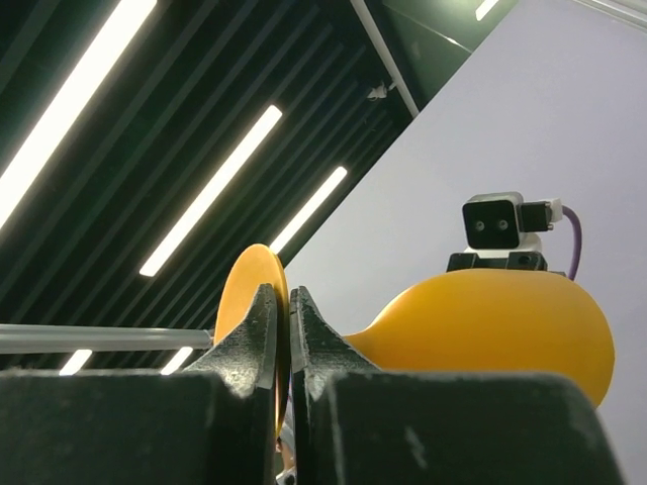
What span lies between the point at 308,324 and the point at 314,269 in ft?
2.879

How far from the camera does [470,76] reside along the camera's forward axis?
90.7 centimetres

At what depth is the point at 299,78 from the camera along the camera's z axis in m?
2.191

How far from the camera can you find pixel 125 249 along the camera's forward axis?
86.73 inches

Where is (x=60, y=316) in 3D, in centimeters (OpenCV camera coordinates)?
(-139.8, 39.4, 220.7)

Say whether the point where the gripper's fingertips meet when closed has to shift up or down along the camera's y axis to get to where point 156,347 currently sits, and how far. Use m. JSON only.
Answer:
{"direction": "down", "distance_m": 0.188}

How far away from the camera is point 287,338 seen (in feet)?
0.344

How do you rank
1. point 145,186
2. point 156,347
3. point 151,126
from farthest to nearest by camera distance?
point 145,186
point 151,126
point 156,347

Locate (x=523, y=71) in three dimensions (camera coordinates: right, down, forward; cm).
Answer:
(38.0, -32.9, 86.4)

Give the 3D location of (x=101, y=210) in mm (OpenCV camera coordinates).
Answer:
(-1028, -148, 1946)

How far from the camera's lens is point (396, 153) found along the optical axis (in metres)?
0.945

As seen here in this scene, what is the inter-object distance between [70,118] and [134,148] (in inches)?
12.24

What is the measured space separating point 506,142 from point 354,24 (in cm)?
153.8

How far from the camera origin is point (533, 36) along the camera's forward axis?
868 mm

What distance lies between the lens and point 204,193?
226.9 cm

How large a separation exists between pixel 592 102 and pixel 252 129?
1.650 metres

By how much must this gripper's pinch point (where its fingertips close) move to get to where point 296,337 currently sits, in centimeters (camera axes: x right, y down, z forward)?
(0.7, 0.4, -5.2)

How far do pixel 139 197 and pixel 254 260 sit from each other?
2.064 meters

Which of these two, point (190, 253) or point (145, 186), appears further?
point (190, 253)

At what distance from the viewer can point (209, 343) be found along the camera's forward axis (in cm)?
97.7

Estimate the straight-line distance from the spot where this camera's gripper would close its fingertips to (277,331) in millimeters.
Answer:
43

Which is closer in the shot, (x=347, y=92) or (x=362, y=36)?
(x=362, y=36)

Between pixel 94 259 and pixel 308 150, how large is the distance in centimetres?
133.3

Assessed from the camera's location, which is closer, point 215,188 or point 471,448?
point 471,448

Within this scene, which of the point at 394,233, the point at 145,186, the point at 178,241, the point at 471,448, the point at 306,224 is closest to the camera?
the point at 471,448

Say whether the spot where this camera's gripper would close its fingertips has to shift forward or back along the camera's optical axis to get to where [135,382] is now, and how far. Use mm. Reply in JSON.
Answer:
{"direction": "back", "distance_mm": 116}

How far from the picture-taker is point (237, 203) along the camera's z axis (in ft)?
8.266
